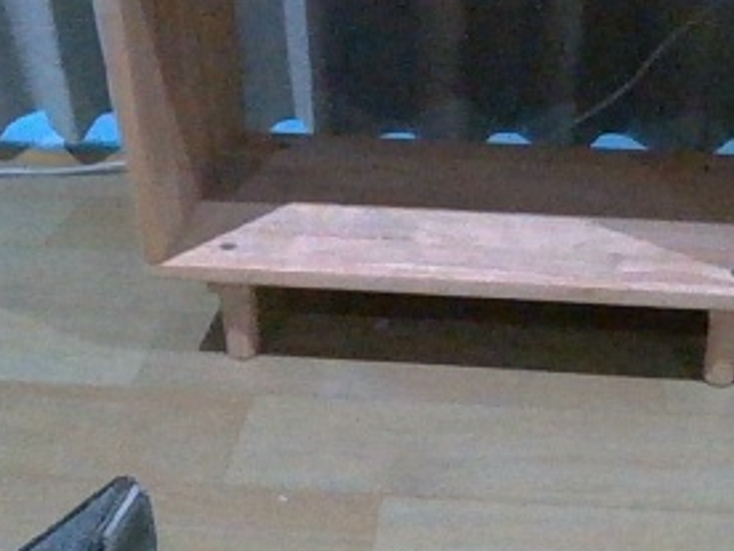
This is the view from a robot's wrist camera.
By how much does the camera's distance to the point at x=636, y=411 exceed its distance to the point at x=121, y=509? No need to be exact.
~88 centimeters
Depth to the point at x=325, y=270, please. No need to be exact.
~97 centimeters
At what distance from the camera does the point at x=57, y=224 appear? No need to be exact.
~128 centimeters
